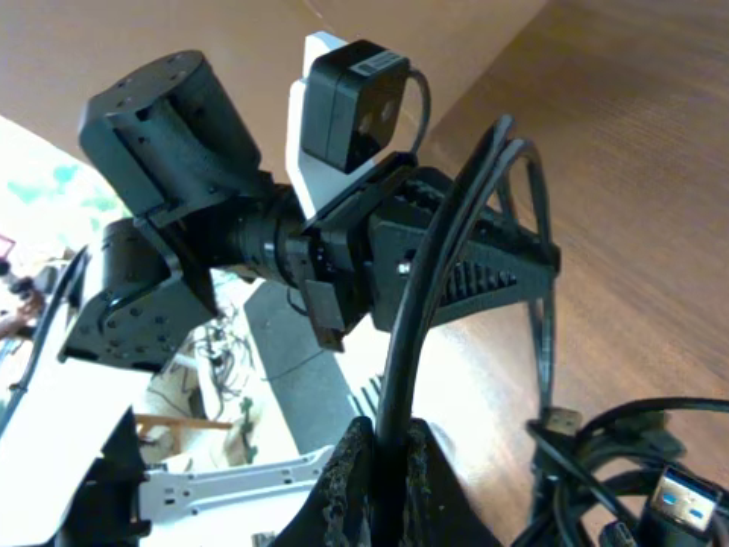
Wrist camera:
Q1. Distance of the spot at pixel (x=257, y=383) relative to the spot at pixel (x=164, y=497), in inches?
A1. About 75.7 inches apart.

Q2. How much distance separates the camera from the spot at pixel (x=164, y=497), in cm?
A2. It's 43.2 centimetres away.

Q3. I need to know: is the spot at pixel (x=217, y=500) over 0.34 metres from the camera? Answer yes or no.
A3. Yes

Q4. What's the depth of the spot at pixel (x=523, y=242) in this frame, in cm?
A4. Estimated at 21.1 centimetres.

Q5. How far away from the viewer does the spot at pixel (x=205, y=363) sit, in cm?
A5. Approximately 265.1 centimetres.

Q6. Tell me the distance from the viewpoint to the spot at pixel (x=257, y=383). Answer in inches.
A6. 90.6 inches or so.

